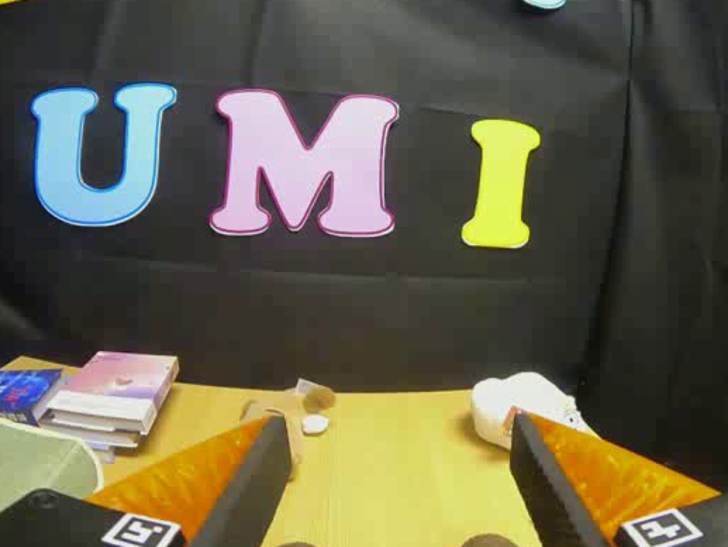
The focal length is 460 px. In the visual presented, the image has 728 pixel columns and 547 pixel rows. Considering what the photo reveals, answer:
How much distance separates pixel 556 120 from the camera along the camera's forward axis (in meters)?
0.943

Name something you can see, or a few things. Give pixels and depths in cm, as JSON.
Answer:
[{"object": "wooden table", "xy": [397, 470], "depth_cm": 59.4}, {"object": "small tan plush toy", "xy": [300, 410], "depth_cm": 67.6}]

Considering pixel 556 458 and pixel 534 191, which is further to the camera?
pixel 534 191

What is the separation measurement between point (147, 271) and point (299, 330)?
13.35 inches

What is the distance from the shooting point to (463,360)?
3.309ft

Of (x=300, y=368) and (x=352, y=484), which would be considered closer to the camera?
(x=352, y=484)

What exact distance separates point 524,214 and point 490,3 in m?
0.574

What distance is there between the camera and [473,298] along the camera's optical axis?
0.988m

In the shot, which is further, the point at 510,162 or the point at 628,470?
the point at 510,162

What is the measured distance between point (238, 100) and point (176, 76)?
147mm

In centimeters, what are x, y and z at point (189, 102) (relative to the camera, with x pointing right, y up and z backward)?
(-35.2, 37.3, -80.4)

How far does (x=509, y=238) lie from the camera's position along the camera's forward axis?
980mm

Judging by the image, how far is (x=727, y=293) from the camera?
2.462 ft

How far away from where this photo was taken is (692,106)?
798 mm

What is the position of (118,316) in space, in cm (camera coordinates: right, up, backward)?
(-51.7, -11.3, -87.6)

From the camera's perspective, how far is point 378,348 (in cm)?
96.5

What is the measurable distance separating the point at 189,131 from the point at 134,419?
604 millimetres

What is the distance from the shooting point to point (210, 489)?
0.099 meters
